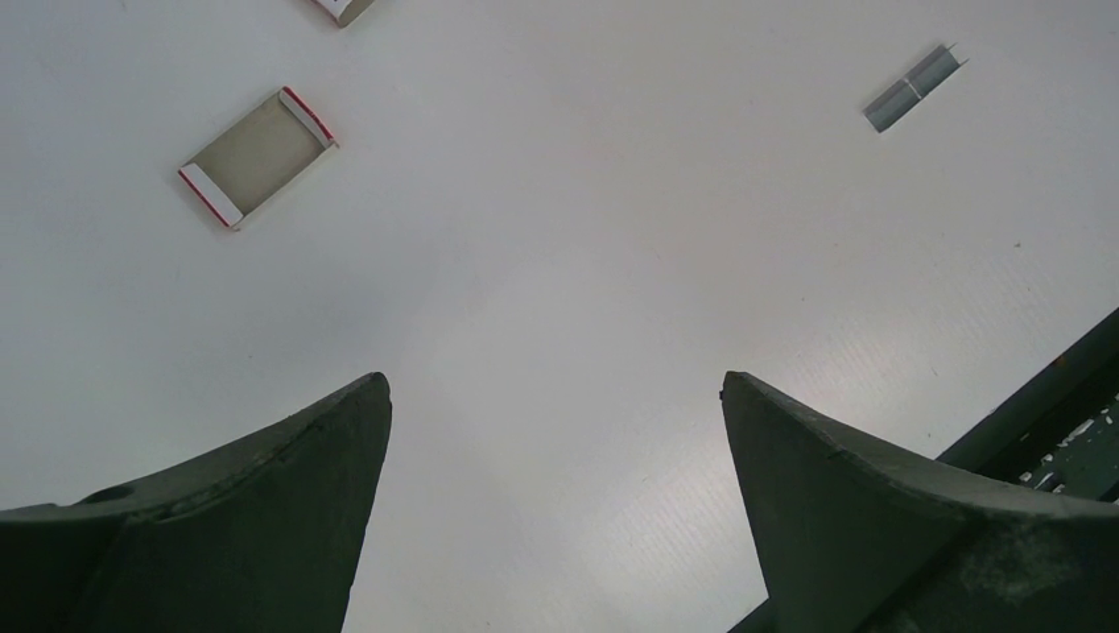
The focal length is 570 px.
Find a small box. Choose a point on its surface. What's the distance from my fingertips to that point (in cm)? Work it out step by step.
Where the fingertips would meet: at (556, 387), depth ≈ 14.9 cm
Small box: at (277, 139), depth ≈ 28.9 cm
Ahead = object depth − fingertip depth = 28.9 − 14.9 = 14.0 cm
Right of the fingertips ≈ -14.4 cm
Down from the fingertips ≈ -11.0 cm
Distance = √(ahead² + right² + down²) = √(14.0² + (-14.4)² + (-11.0)²) = 22.9 cm
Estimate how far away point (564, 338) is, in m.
0.303
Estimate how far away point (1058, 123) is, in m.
0.348
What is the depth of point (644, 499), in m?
0.304
